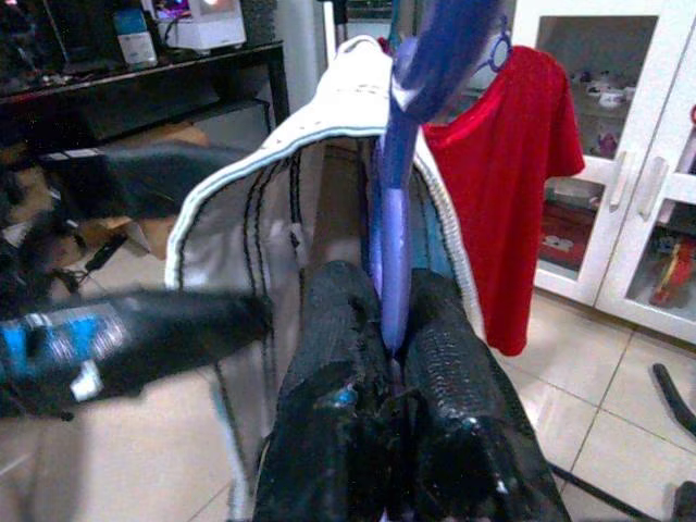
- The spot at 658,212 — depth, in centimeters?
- 100.3 centimeters
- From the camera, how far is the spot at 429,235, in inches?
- 4.3 inches
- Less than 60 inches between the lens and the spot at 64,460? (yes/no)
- yes
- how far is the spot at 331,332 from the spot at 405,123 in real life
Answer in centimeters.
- 3.3 centimeters
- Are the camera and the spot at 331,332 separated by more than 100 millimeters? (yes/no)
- no
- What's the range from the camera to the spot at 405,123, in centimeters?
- 6.1 centimeters
